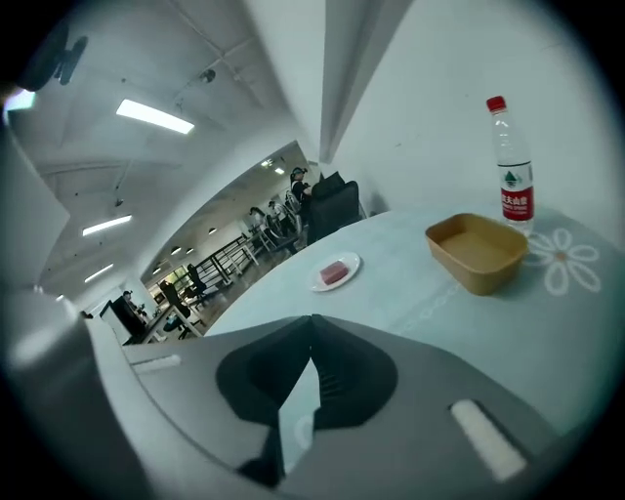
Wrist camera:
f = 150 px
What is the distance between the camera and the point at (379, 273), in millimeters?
290
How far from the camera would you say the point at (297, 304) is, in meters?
0.345
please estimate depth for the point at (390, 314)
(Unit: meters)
0.196
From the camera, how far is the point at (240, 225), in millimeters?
4811
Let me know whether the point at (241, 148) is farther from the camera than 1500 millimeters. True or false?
True
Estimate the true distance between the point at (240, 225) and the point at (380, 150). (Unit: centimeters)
497.9
